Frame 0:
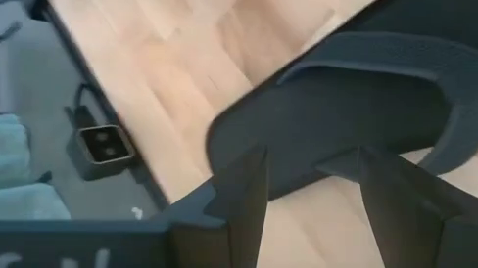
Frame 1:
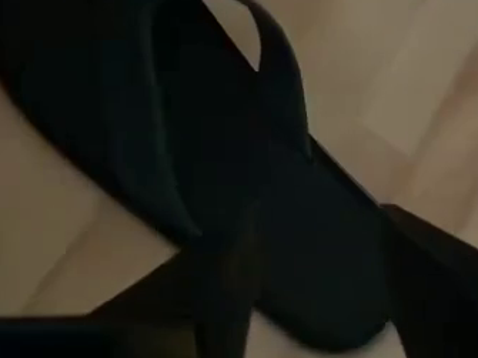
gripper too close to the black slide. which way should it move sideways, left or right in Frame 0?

Left.

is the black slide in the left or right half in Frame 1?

Left.

